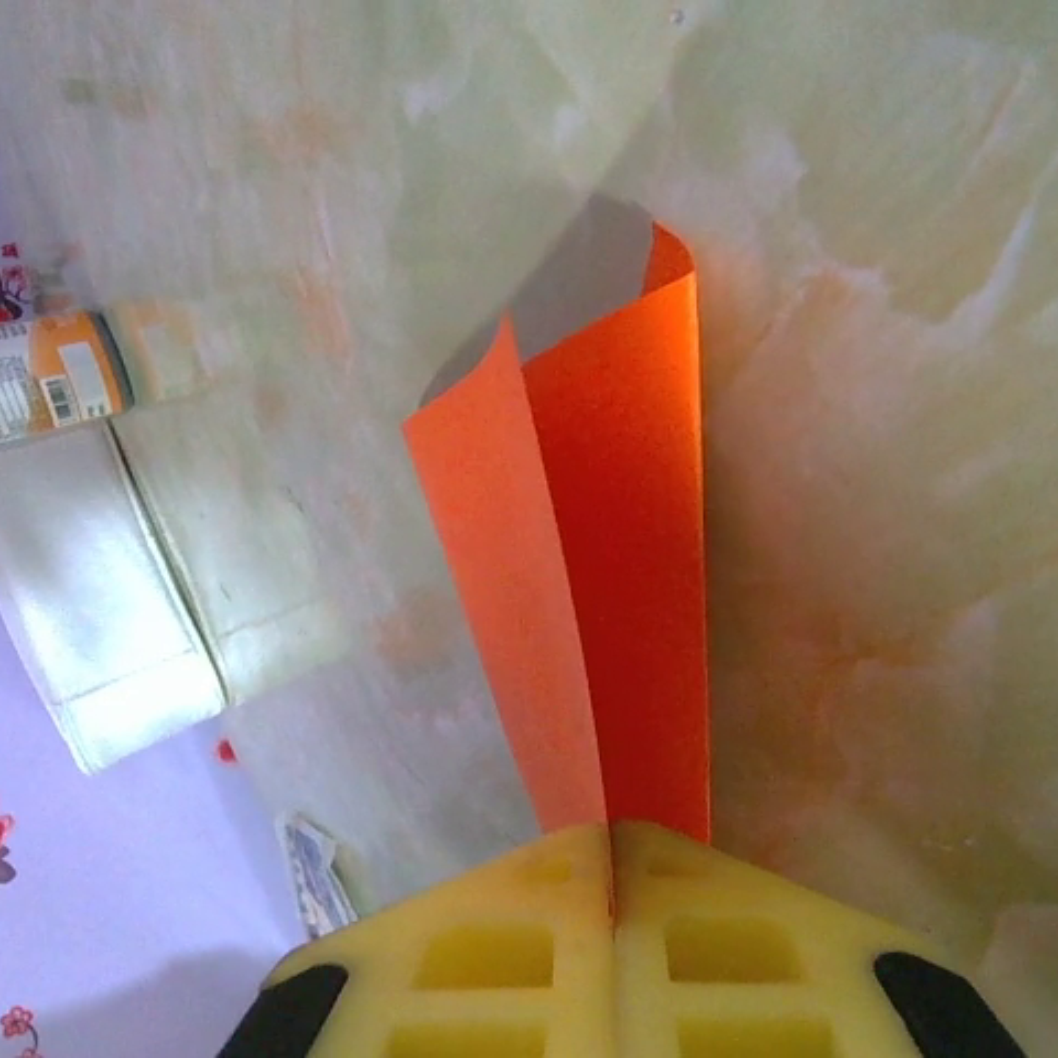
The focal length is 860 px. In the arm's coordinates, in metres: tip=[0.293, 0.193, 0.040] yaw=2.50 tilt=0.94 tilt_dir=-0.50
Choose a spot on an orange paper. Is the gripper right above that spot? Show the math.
Orange paper: pixel (556, 461)
Going straight down, the gripper lands at: (789, 749)
Offset right in the picture ≈ -0.030 m
Offset up in the picture ≈ 0.032 m
Picture right, in the arm's axes = (cos(yaw), sin(yaw)) = (cos(2.50), sin(2.50)) = (-0.801, 0.598)
Picture up, in the arm's axes = (-sin(yaw), cos(yaw)) = (-0.598, -0.801)
Move = offset right × picture right + offset up × picture up = -0.030 × (-0.801, 0.598) + 0.032 × (-0.598, -0.801) = (0.005, -0.044) m
New position = tip + move = (0.293, 0.193) + (0.005, -0.044) = (0.298, 0.149) m
Distance to move = √(0.005² + (-0.044)²) = 0.044 m
Lined up (within 0.02 m)? 0.044 ≥ 0.02, so no
